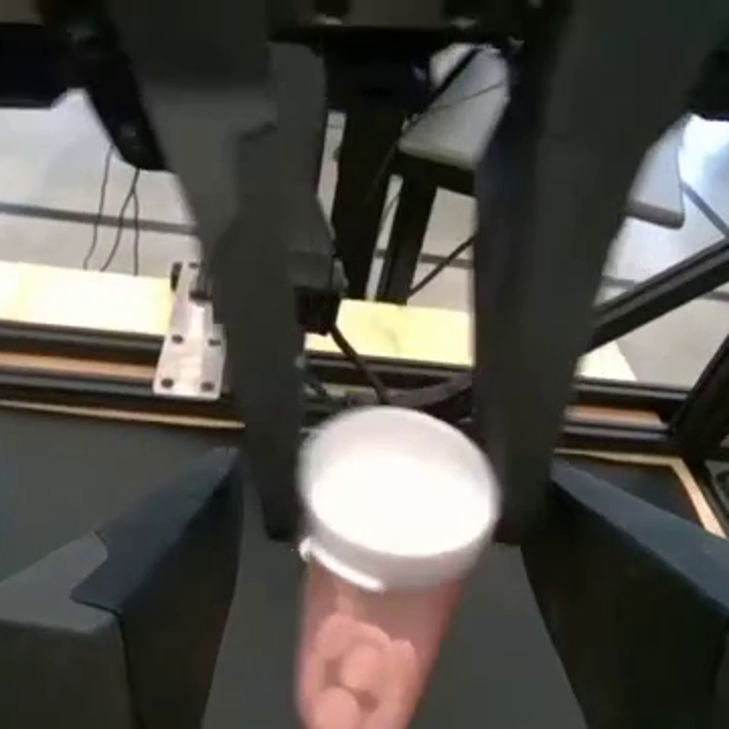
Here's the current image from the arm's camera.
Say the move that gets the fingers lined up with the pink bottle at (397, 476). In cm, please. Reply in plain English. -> Needs 0.1 centimetres to the right and 1.3 centimetres up to point at the pink bottle at (397, 476).
